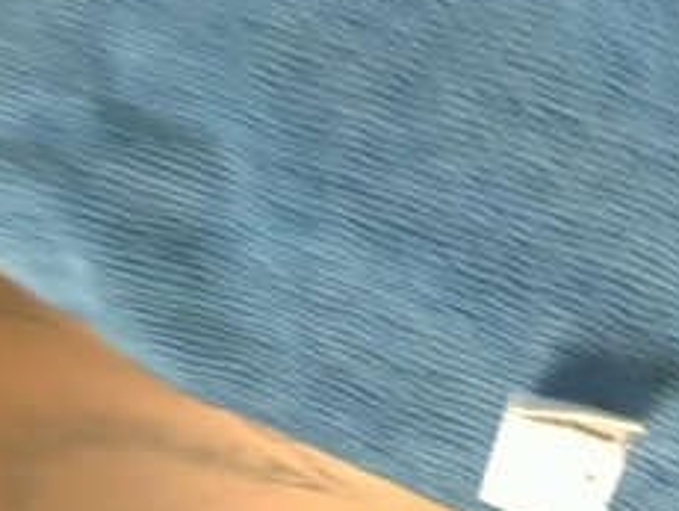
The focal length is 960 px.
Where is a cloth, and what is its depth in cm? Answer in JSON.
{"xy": [385, 42], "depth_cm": 17.4}
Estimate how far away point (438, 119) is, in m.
0.172
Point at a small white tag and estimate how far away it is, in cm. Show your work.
Pixel: (562, 447)
Endpoints: (498, 442), (618, 482)
Size in pixels = sqrt((618 - 498)^2 + (482 - 442)^2) = 126 px
Physical size ≈ 2.3 cm
Depth = focal length * physical size / size in pixels = 960 * 2.3 / 126 = 17.5 cm
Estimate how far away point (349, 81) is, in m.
0.177
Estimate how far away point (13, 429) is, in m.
0.228
